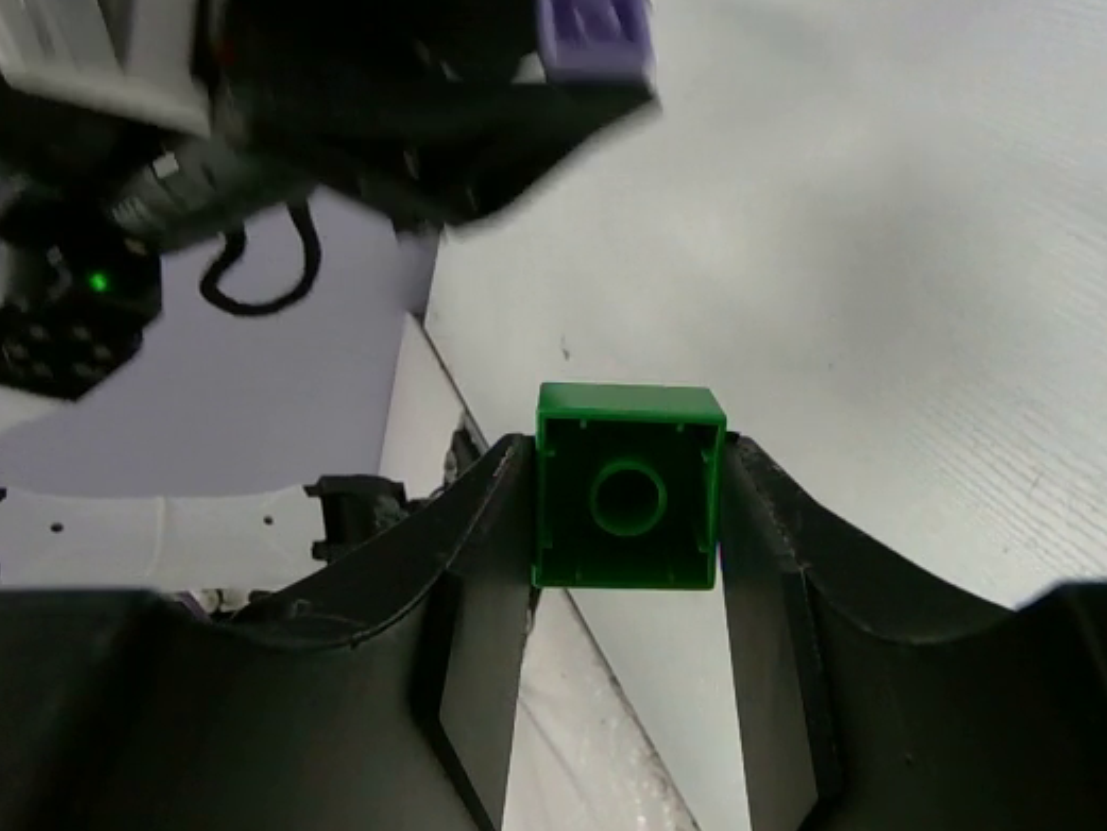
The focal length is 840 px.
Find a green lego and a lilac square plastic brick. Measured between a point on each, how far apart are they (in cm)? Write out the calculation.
Green lego: pixel (629, 455), depth ≈ 13.7 cm
Lilac square plastic brick: pixel (593, 18), depth ≈ 26.1 cm
Gap across the image ≈ 11.9 cm
Depth gap = 26.1 - 13.7 = 12.4 cm
Straight-line distance = √(gap across the image² + depth gap²) = √(11.9² + 12.4²) = 17.2 cm
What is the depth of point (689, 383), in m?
0.45
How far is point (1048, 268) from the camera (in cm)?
27.8
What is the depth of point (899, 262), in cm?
33.2
